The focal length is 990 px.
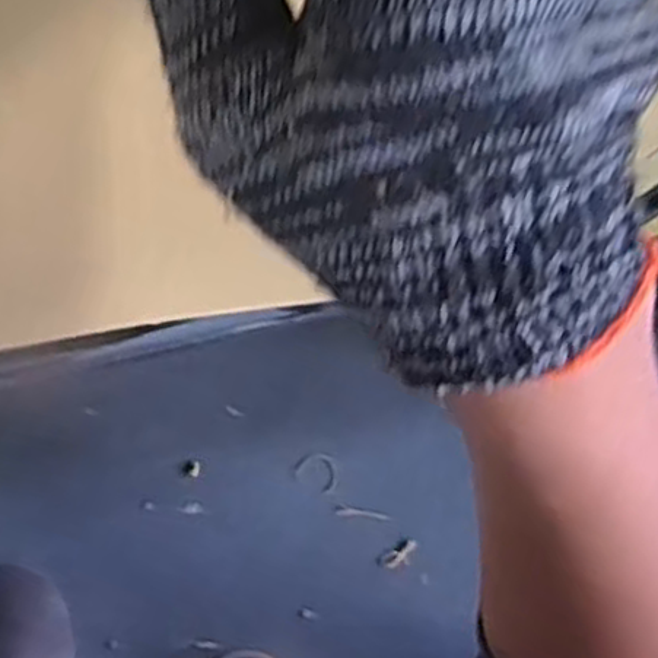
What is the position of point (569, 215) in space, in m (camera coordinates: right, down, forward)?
(0.045, -0.022, 0.190)

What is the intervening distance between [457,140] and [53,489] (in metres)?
0.859

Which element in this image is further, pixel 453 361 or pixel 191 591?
pixel 191 591

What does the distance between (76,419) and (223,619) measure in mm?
235

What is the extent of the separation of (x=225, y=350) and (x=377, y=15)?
2.768ft

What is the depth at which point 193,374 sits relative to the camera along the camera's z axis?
3.239 feet

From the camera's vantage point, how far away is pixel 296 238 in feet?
0.618

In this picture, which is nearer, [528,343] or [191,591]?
[528,343]

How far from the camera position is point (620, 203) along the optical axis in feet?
0.660

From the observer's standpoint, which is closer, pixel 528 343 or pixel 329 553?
pixel 528 343

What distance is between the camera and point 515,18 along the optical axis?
0.536 ft

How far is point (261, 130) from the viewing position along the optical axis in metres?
0.174

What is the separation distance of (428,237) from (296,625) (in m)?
0.808

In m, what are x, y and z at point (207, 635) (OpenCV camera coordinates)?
(-0.112, 0.279, 0.923)

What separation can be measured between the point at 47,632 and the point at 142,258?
48.1cm

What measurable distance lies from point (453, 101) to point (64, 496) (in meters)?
0.861

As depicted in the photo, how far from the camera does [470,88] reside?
0.165 m

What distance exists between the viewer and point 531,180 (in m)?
0.179

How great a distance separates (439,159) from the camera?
0.170 m

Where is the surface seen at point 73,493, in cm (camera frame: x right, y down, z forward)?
(-24.8, 15.9, 95.7)

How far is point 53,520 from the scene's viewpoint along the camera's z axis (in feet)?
3.124
